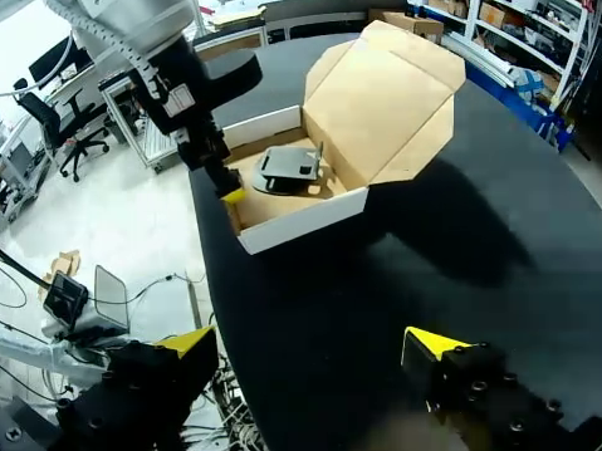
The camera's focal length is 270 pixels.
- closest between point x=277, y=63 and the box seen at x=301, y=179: the box seen at x=301, y=179
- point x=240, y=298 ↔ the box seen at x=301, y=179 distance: 6.3 in
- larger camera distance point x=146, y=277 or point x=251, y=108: point x=146, y=277
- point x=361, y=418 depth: 7.4 in
